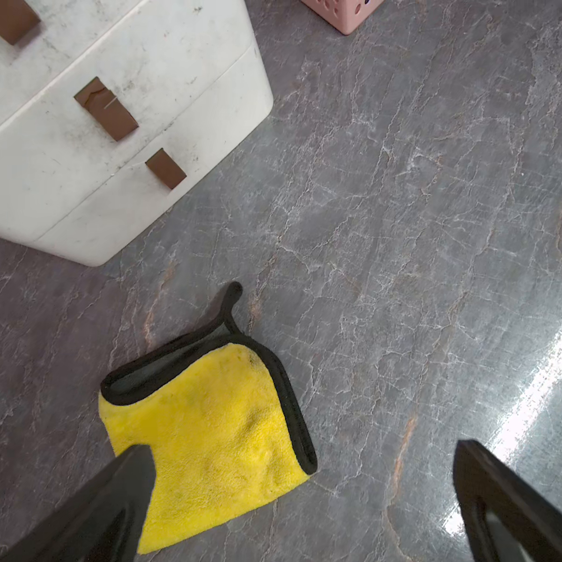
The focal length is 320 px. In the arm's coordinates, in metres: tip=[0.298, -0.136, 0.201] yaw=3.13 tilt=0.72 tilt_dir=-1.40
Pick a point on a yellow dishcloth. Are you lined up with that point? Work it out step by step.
Yellow dishcloth: pixel (217, 427)
Spot straight below the gripper: (338, 391)
Offset right in the picture ≈ -0.104 m
Offset up in the picture ≈ -0.027 m
Picture right, in the arm's axes = (cos(yaw), sin(yaw)) = (cos(3.13), sin(3.13)) = (-1.000, 0.012)
Picture up, in the arm's axes = (-sin(yaw), cos(yaw)) = (-0.012, -1.000)
Move = offset right · picture right + offset up · picture up = -0.104 · (-1.000, 0.012) + (-0.027) · (-0.012, -1.000) = (0.104, 0.026) m
Target = tip + move = (0.298, -0.136) + (0.104, 0.026) = (0.402, -0.110) m
Distance to move = √(0.104² + 0.026²) = 0.107 m
Lined up (within 0.02 m)? 0.107 ≥ 0.02, so no
